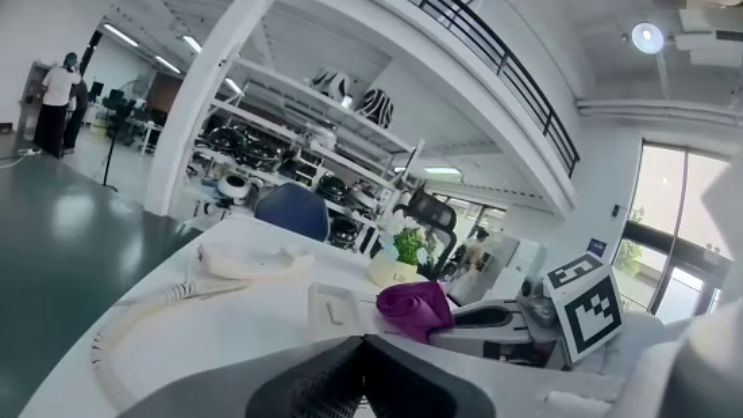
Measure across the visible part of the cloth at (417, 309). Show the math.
Actual size ~ 7.1 cm
Edge pixels: (390, 323), (445, 296)
Size in pixels = sqrt((445 - 390)**2 + (323 - 296)**2) = 61 px
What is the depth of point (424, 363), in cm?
7.1
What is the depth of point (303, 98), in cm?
173.9
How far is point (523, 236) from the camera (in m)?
3.427
